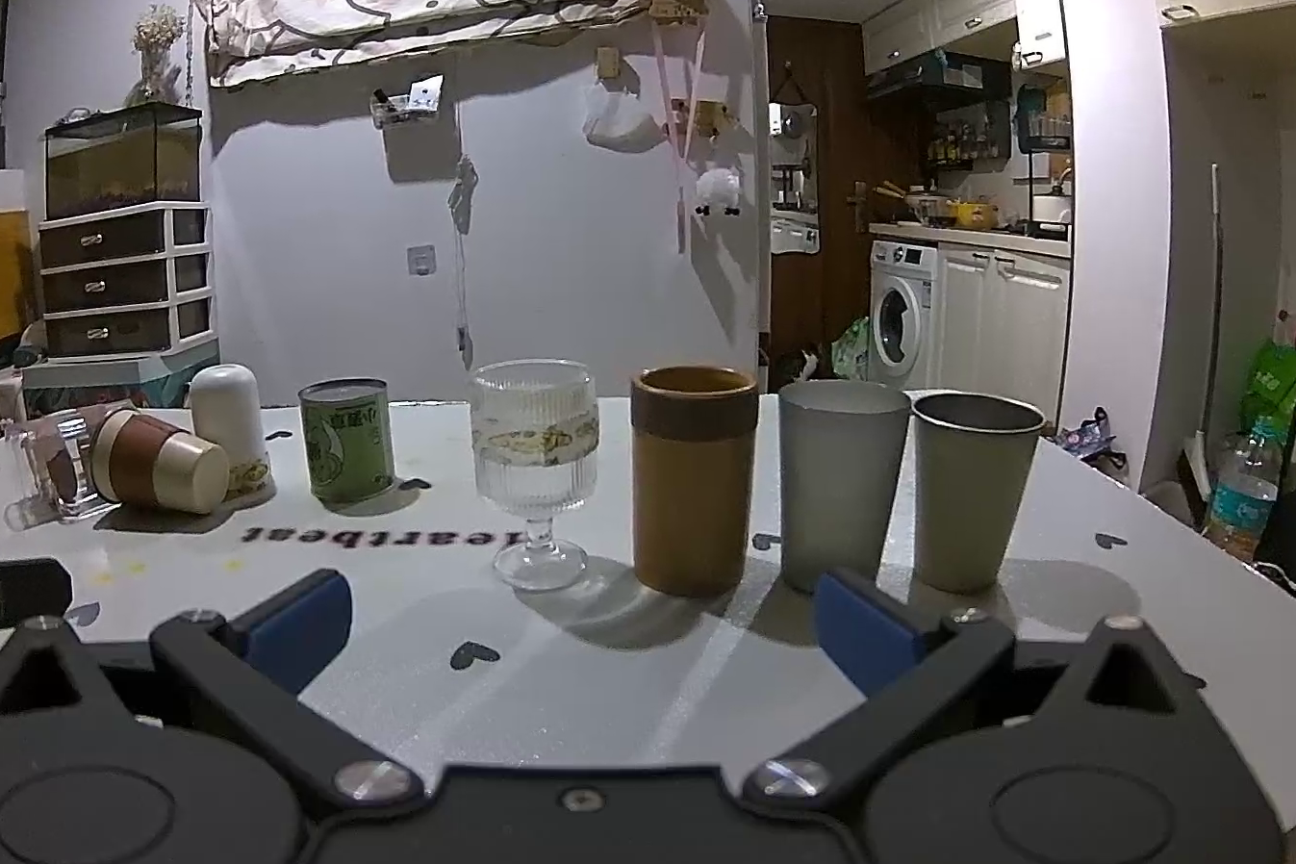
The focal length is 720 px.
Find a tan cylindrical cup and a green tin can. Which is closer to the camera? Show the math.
Tan cylindrical cup: at (694, 418), depth ≈ 35.4 cm
Green tin can: at (345, 418), depth ≈ 50.3 cm
Depths: 35.4 < 50.3
Closer: tan cylindrical cup
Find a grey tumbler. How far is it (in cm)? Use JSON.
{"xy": [843, 430], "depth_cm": 34.0}
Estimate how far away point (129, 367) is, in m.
1.059
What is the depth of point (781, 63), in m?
3.092
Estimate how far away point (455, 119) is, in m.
1.242
